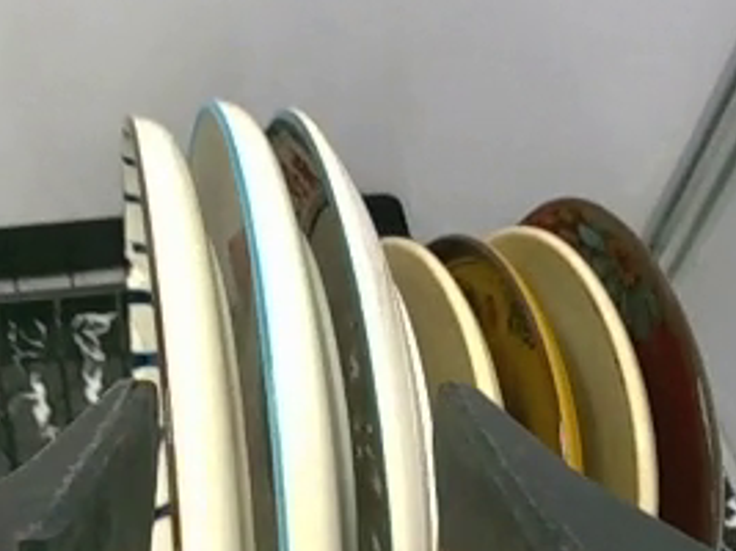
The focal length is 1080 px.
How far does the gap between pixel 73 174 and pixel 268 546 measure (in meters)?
0.441

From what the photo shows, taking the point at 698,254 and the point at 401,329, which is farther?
the point at 698,254

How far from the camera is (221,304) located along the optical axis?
0.785 ft

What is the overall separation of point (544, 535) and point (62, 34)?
1.656 ft

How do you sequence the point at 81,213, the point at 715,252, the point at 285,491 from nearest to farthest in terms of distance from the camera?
the point at 285,491
the point at 81,213
the point at 715,252

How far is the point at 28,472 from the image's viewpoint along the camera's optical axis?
10.7 centimetres

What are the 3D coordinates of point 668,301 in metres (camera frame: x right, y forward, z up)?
(0.082, 0.299, -0.007)

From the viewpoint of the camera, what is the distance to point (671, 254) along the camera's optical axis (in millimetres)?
769

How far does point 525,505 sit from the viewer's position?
0.098m

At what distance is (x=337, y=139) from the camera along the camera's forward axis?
64.9 cm

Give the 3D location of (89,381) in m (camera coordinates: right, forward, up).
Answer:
(-0.174, 0.667, -0.066)

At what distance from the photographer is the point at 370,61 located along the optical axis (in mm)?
605

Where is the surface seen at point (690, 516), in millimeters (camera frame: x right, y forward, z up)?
(84, 288, -63)

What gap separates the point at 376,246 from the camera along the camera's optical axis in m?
0.253

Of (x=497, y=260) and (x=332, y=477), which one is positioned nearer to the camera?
(x=332, y=477)

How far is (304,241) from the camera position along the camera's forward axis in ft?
0.819

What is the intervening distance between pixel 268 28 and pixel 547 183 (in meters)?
0.238

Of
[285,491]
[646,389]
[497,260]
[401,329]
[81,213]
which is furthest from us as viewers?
[81,213]

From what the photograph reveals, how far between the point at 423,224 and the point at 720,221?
196mm

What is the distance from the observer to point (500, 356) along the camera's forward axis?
1.056ft

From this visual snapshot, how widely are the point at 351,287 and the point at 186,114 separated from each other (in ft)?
1.280

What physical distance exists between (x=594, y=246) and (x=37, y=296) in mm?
454
